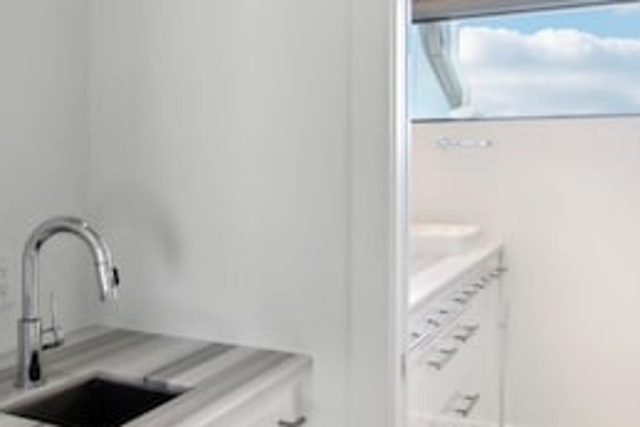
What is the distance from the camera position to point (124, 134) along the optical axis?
1799 mm

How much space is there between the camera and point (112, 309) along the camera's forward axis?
186cm

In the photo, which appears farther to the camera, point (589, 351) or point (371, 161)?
point (589, 351)

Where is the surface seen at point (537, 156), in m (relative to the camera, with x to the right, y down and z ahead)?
(0.91, -0.26, 3.59)

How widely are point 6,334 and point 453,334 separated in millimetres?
1496

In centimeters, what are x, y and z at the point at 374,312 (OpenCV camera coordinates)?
(10, 20, 164)

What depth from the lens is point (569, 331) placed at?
357 centimetres

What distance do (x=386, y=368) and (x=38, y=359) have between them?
2.39 ft

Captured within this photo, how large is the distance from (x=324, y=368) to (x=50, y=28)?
1.02m

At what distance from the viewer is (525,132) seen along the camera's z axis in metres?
3.61

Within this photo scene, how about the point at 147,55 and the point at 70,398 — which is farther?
the point at 147,55

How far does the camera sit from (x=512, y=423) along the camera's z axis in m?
3.66

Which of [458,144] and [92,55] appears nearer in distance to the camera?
[92,55]

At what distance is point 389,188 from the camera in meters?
1.61

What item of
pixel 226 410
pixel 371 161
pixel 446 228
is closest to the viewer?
pixel 226 410

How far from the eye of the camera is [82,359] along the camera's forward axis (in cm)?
156

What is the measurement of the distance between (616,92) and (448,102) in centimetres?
69

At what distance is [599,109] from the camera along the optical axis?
11.5ft

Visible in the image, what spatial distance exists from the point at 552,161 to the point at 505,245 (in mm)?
421

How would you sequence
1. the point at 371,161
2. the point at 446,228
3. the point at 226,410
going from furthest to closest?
the point at 446,228 → the point at 371,161 → the point at 226,410

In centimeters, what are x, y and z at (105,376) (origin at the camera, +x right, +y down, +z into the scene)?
(-45, 34, 149)

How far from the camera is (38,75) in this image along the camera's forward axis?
164 cm

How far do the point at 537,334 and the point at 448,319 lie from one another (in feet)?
4.23
